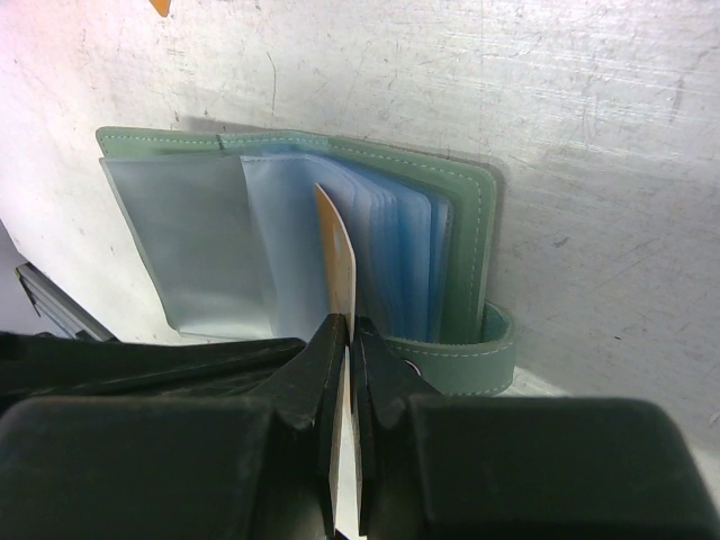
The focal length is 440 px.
i need the depth for the card holder at (470, 360)
Roughly is fine. Tell me briefly.
Estimated at 5 inches.
